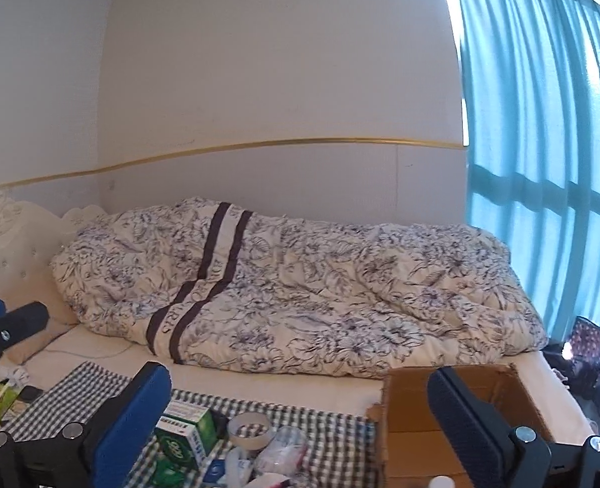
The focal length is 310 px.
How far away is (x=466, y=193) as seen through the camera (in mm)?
1249

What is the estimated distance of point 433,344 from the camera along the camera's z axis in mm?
612

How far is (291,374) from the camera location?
2.220 ft

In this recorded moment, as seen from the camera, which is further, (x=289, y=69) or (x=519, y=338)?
(x=289, y=69)

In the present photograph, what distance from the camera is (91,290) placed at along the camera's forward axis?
87.7 centimetres

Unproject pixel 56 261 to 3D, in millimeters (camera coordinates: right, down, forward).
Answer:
(-939, 38, 920)

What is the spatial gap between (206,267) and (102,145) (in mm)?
1326

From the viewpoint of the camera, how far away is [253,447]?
443mm

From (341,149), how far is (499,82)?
0.90m

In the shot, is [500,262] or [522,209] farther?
[522,209]

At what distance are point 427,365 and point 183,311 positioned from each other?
66.7cm

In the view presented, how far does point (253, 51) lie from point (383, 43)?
2.037 feet

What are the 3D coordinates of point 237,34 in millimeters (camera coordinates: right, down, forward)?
(-317, -1094, 1313)

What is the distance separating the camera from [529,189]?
3.964 ft

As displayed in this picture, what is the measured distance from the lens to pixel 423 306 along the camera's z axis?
0.73 metres

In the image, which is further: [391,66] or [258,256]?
[391,66]

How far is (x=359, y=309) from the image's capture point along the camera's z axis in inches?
31.57

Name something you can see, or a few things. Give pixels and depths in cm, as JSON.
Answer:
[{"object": "green box", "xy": [187, 436], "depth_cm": 37.7}]
